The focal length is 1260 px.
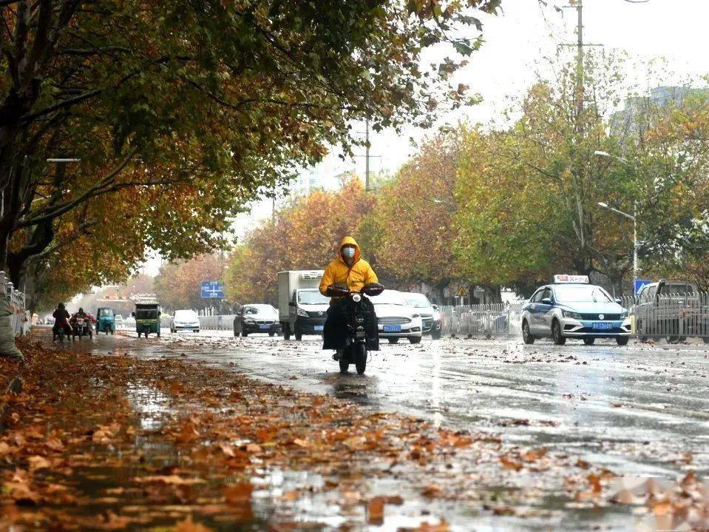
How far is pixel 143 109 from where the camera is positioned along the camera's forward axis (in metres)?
18.9

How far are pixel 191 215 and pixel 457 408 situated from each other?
99.6 ft

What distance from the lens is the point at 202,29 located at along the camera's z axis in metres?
17.2

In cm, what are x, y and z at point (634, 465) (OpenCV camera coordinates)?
(157, 111, 708)

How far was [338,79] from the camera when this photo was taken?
18655 millimetres

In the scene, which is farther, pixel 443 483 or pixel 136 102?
pixel 136 102

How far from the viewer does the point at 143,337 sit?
56.8m

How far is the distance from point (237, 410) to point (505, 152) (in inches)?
1878

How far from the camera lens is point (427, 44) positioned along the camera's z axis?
1643cm

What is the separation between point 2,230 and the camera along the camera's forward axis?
32834mm

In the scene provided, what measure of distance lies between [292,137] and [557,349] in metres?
9.05

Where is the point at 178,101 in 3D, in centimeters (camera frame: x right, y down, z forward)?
(-270, -252, 1931)

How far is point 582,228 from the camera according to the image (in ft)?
185

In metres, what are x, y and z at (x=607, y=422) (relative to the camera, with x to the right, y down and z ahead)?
(1.93, 1.20, 9.63)

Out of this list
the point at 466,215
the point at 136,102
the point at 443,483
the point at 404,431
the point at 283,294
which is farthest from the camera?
the point at 466,215

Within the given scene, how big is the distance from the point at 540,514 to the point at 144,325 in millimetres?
58469

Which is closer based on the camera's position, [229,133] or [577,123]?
[229,133]

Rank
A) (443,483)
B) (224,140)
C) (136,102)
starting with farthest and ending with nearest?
(224,140)
(136,102)
(443,483)

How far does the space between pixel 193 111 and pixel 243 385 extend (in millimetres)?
6183

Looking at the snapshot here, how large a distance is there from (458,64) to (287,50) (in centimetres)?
256

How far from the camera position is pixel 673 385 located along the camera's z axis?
14551 millimetres

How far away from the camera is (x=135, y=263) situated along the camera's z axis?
177ft

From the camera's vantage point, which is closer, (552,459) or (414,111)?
(552,459)
